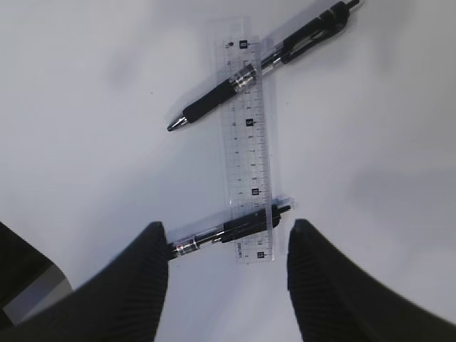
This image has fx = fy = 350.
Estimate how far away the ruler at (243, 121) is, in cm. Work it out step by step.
Actual size: about 16.1 cm
Endpoints: (237, 36), (253, 261)
Apparent size = sqrt((253 - 237)^2 + (261 - 36)^2) = 226 px
Depth = focal length * actual size / apparent size = 350 * 16.1 / 226 = 24.9 cm
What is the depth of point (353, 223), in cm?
26.4
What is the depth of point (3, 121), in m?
0.25
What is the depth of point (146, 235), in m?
0.10
